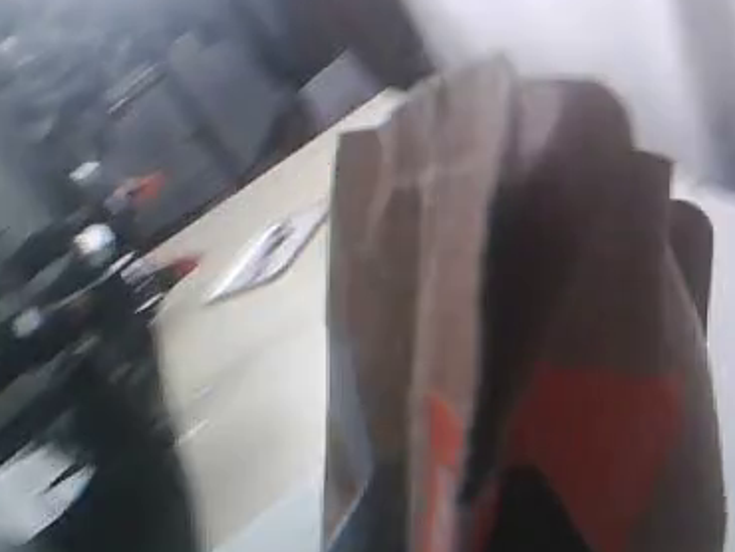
**The spot at (277, 263) — depth? Round it. Use a full sentence.**
The z-distance from the camera to the spot at (277, 263) is 1.9 meters.

**The spot at (231, 354) — depth? Round it. Use a full sentence.**
The z-distance from the camera to the spot at (231, 354) is 1.6 meters.

**The spot at (118, 471) — depth? Round it. Use a full sentence.**
The z-distance from the camera to the spot at (118, 471) is 1.4 meters.

**The spot at (289, 322) — depth? Round it. Use a full sentence.**
The z-distance from the camera to the spot at (289, 322) is 1.6 meters.

